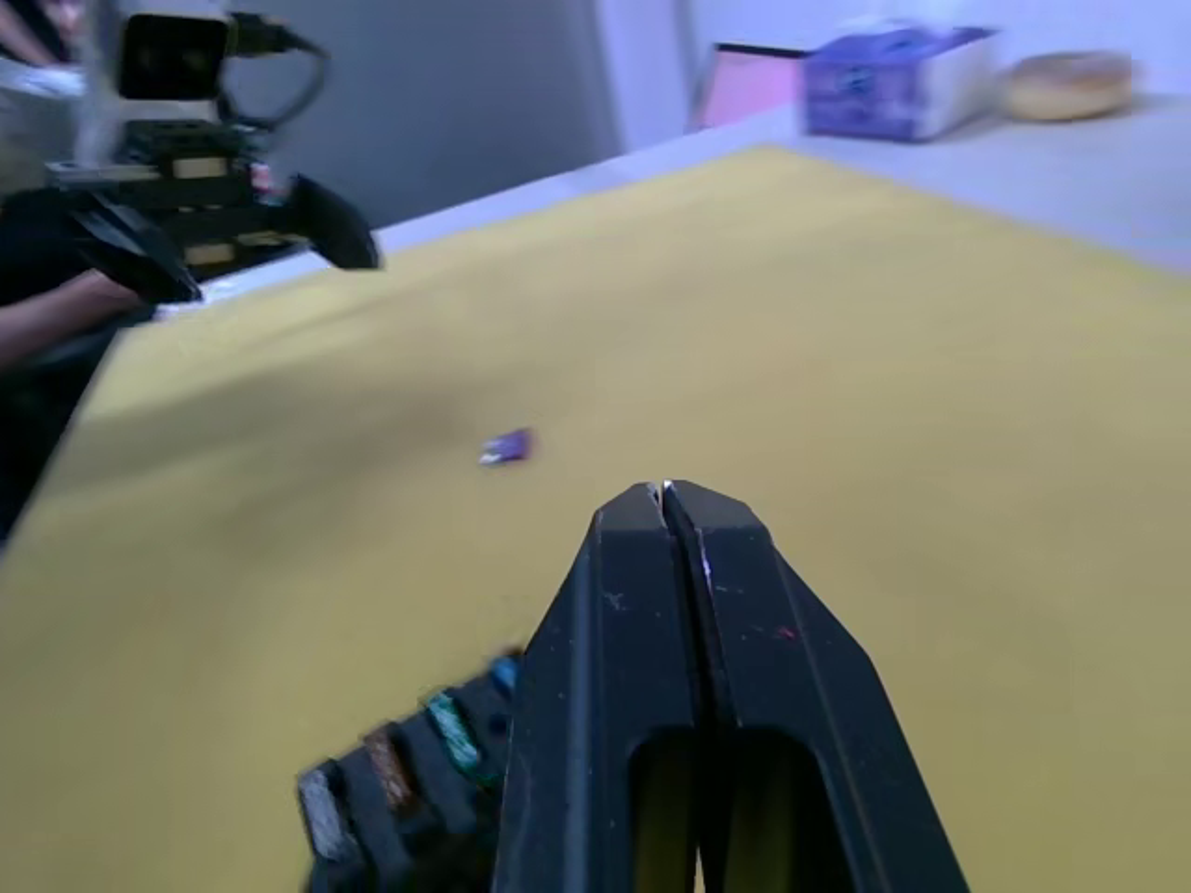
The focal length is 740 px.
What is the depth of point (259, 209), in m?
0.32
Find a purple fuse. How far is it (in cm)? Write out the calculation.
Pixel: (510, 447)
Opposite edges: (485, 451), (530, 443)
Size in pixels = √((530 - 485)² + (451 - 443)²) = 46 px
Physical size ≈ 1.9 cm
Depth = focal length · physical size / size in pixels = 740 · 1.9 / 46 = 30.6 cm
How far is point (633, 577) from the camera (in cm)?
7.1
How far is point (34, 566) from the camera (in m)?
0.30
